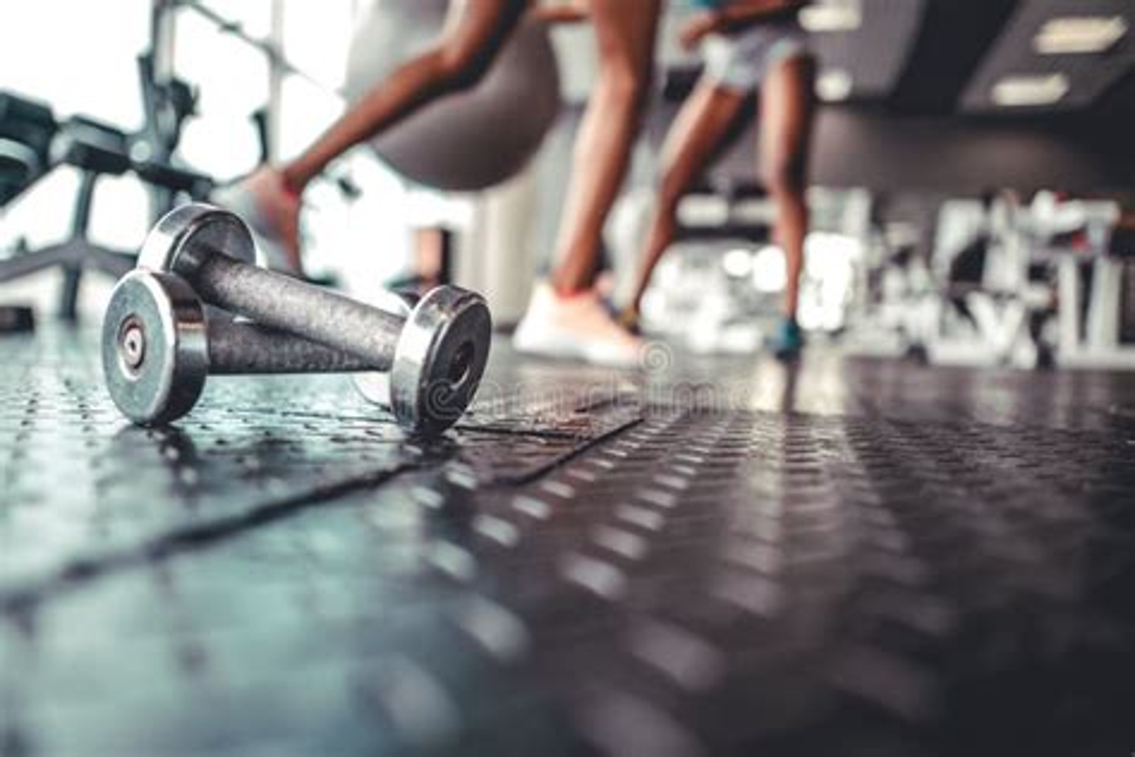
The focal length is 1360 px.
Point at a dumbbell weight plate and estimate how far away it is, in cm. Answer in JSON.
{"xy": [154, 348], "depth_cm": 65.3}
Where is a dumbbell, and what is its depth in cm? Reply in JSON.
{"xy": [334, 319], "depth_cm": 67.2}
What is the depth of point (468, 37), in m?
0.98
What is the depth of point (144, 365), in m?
0.66
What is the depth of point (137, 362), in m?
0.66
